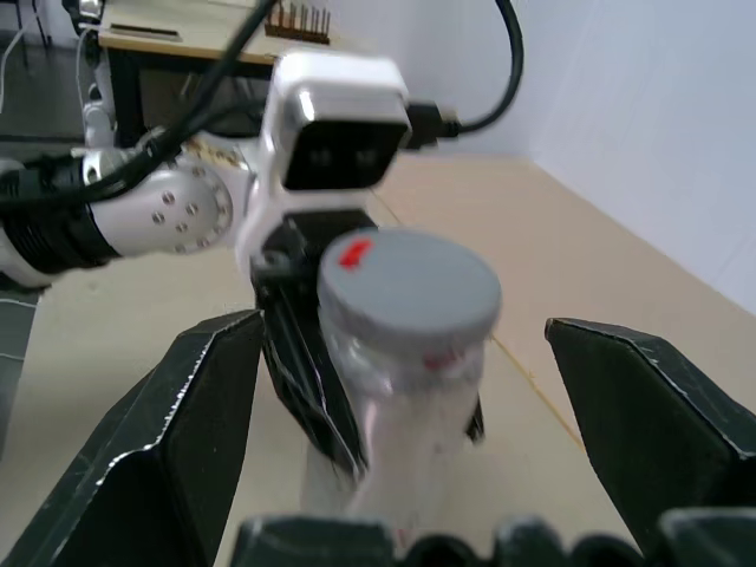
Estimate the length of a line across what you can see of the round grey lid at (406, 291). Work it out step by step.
Physical span ≈ 4.9 cm
Opposite edges: (320, 270), (498, 315)
Span in pixels = √((498 − 320)² + (315 − 270)²) = 184 px
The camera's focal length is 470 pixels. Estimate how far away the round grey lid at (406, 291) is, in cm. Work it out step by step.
Depth = focal length × physical span ÷ span in pixels = 470 × 4.9 ÷ 184 = 12.5 cm
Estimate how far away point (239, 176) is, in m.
0.234
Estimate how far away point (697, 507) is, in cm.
6.2
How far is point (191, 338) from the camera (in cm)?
7.6
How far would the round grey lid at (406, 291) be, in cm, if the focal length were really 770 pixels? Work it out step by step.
Depth = focal length × physical span ÷ span in pixels = 770 × 4.9 ÷ 184 = 20.5 cm
